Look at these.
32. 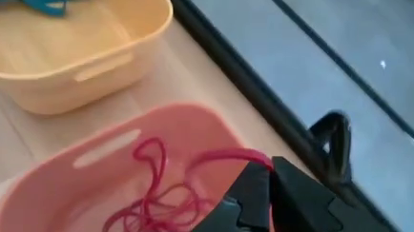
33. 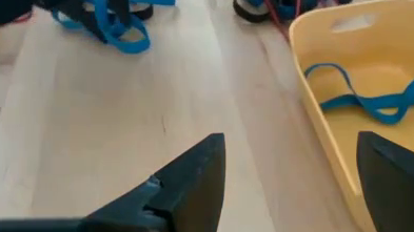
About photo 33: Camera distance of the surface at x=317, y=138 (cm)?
30.6 centimeters

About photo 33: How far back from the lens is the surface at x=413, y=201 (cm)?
6.9 centimeters

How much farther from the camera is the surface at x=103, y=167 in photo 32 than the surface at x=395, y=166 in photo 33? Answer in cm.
15.3 centimeters

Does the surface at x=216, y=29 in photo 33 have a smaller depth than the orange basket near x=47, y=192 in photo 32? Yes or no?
no

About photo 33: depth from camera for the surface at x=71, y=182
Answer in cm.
31.5 centimeters

